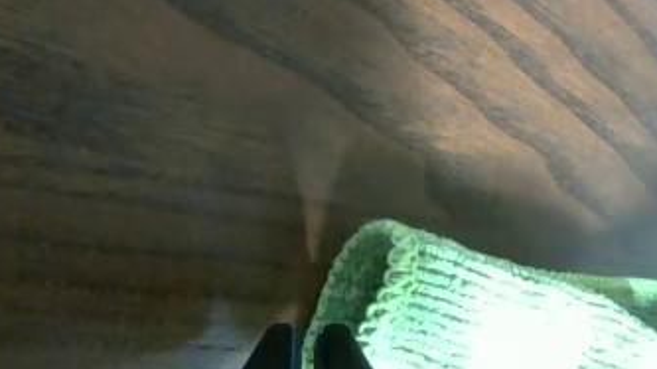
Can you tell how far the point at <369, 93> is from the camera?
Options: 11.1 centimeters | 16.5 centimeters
11.1 centimeters

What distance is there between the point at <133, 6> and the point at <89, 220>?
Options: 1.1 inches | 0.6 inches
1.1 inches

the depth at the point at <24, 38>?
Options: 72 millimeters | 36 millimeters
72 millimeters

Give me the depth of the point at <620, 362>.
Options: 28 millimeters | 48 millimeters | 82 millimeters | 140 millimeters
140 millimeters

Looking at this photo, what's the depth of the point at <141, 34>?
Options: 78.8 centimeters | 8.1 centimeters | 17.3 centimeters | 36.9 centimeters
8.1 centimeters

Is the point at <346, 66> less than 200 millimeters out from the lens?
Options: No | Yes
Yes

